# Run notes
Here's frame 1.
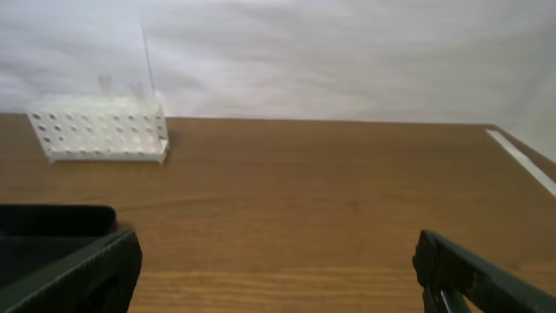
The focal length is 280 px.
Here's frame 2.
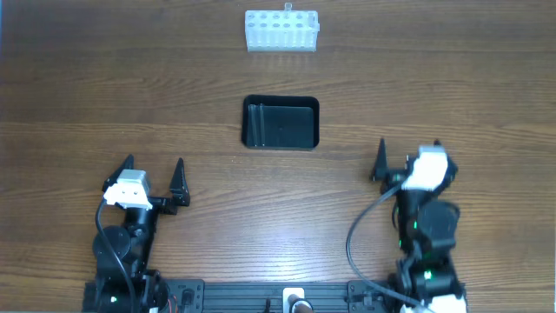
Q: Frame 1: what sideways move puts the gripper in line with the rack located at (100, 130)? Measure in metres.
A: left 0.289
